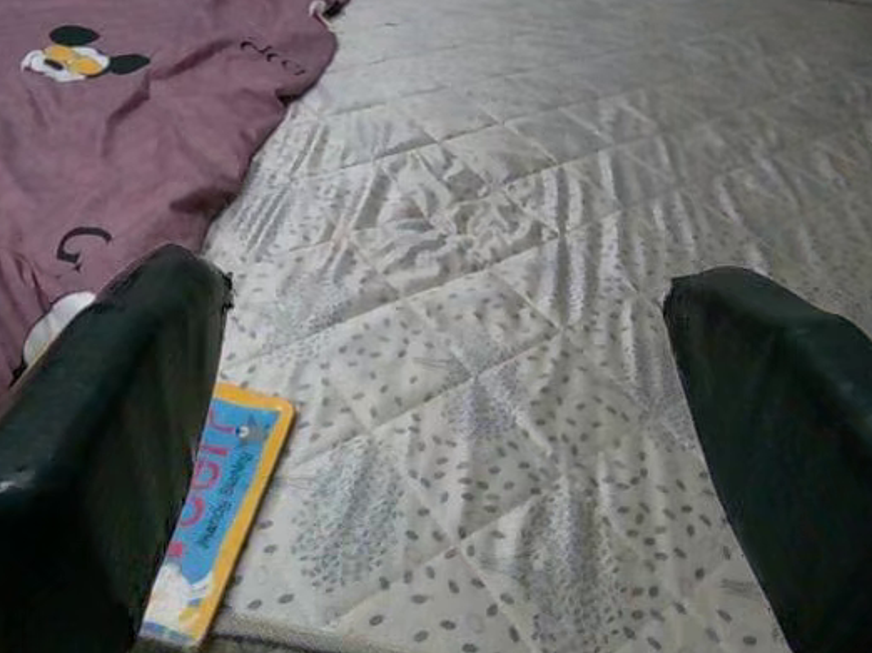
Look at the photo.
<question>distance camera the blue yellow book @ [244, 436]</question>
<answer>464 mm</answer>
